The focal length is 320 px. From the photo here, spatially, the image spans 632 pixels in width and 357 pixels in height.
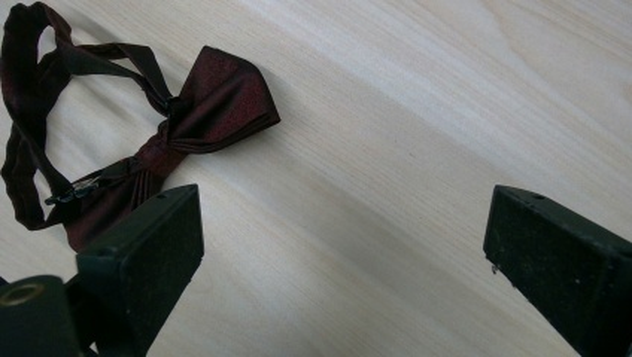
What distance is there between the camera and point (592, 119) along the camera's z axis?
154 mm

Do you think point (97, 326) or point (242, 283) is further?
point (242, 283)

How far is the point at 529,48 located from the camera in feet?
0.517

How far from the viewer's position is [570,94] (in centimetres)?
15.5

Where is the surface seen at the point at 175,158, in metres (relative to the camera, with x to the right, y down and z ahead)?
(-0.068, -0.010, 0.157)

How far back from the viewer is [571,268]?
6.7 cm

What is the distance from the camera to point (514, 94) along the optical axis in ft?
0.514

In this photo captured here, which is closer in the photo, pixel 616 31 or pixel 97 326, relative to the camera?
pixel 97 326

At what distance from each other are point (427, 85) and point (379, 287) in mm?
103

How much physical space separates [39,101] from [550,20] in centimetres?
26.3

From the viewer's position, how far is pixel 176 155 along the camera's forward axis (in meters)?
0.156

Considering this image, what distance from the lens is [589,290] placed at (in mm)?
63

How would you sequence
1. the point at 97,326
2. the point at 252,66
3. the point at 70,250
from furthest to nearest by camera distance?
the point at 70,250
the point at 252,66
the point at 97,326

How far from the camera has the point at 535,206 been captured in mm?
79

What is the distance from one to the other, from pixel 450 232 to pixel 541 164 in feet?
0.180

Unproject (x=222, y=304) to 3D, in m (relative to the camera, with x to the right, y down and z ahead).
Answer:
(-0.046, 0.063, 0.163)

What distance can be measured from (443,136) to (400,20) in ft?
0.205

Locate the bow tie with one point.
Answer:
(216, 101)
